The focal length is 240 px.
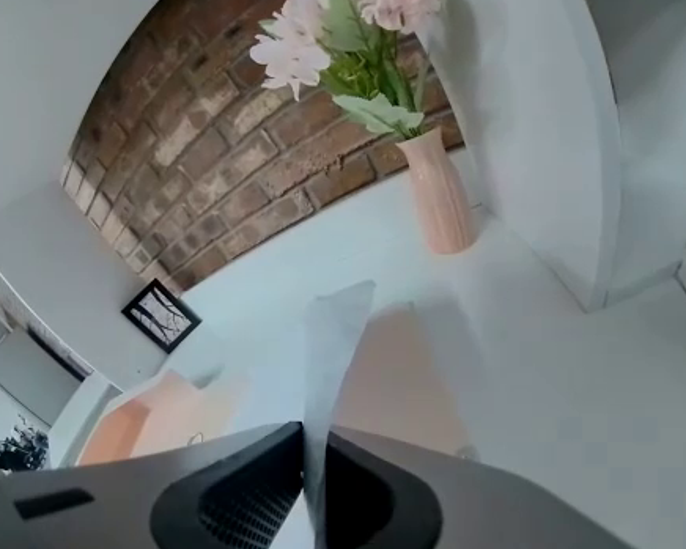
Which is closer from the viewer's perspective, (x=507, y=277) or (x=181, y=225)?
(x=507, y=277)

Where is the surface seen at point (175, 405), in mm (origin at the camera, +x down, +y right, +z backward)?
(194, -250, -268)

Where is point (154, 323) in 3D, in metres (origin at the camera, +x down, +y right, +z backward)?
(0.102, -0.431, -0.436)

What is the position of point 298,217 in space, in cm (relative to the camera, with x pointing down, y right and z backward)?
(-10.9, -8.3, -44.4)

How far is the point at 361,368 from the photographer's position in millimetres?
199

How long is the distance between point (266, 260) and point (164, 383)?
0.261 m

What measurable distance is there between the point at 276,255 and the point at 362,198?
0.174 meters

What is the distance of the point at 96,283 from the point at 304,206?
485mm

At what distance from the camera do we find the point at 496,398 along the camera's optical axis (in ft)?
0.429

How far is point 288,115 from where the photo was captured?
347 mm

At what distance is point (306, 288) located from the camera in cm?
37.1

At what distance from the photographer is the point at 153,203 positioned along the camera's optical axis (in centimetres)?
43.3

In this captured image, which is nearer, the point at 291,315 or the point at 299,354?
the point at 299,354

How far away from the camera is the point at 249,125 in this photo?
354 mm

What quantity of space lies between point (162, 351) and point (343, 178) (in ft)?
1.820

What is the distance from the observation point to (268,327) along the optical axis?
331 millimetres

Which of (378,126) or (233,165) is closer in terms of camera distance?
(378,126)

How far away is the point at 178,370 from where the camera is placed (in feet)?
1.202

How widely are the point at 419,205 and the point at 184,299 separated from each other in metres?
0.521

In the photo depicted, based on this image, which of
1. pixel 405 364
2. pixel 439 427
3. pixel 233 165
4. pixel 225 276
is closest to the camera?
pixel 439 427

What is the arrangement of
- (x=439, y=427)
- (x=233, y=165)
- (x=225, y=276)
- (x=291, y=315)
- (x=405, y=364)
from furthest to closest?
(x=225, y=276), (x=233, y=165), (x=291, y=315), (x=405, y=364), (x=439, y=427)

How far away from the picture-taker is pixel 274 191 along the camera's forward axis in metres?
0.418

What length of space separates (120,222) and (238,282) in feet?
1.297
